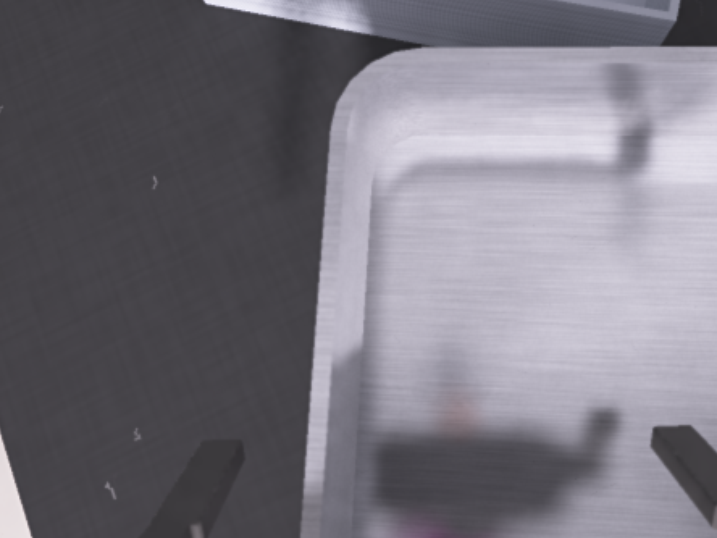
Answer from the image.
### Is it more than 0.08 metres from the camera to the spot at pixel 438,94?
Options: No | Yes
Yes

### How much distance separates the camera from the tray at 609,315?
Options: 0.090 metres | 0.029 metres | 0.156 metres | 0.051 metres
0.156 metres

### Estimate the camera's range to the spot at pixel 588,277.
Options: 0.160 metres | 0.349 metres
0.160 metres

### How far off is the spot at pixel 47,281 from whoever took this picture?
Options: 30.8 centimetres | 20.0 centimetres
20.0 centimetres

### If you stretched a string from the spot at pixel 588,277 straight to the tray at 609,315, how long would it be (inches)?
0.6 inches.

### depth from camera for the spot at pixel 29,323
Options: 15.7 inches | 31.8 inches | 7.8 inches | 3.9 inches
7.8 inches

